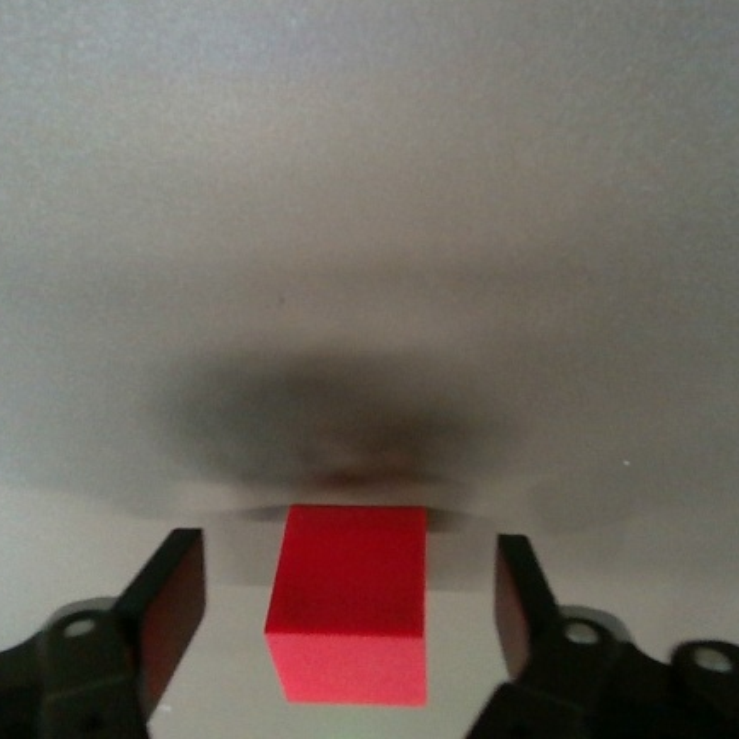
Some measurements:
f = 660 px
Side to side, the width of the red cube is about 32 mm.
In camera coordinates, the red cube has a depth of 132 mm.
